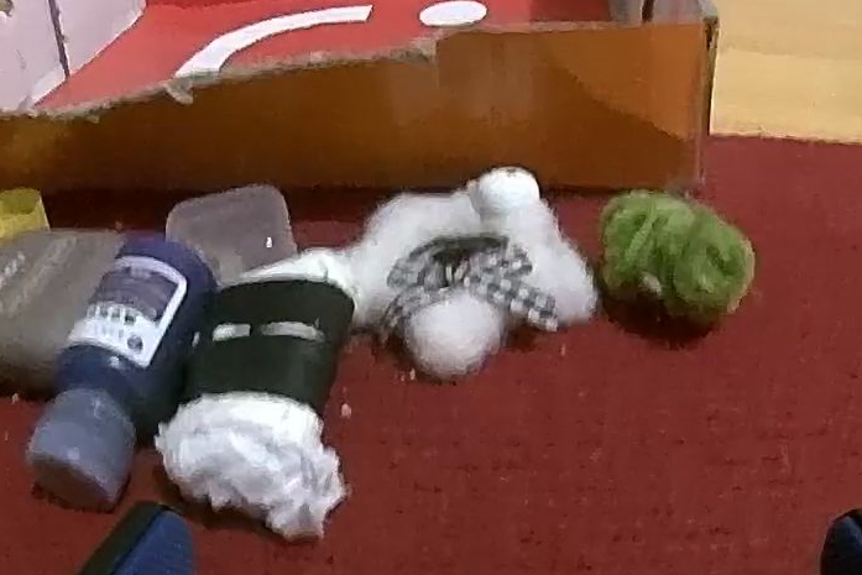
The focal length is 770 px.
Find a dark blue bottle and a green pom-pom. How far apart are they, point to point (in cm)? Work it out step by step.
Dark blue bottle: pixel (121, 367), depth ≈ 13.9 cm
Green pom-pom: pixel (678, 256), depth ≈ 16.6 cm
Difference in the image plane ≈ 11.7 cm
Depth difference = 16.6 - 13.9 = 2.7 cm
Straight-line distance = sqrt(difference in the image plane^2 + depth difference^2) = sqrt(11.7^2 + 2.7^2) = 12.0 cm
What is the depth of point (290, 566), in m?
0.128
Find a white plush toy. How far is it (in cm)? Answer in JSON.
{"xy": [479, 261], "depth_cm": 17.4}
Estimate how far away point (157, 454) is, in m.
0.146
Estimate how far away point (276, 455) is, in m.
0.126
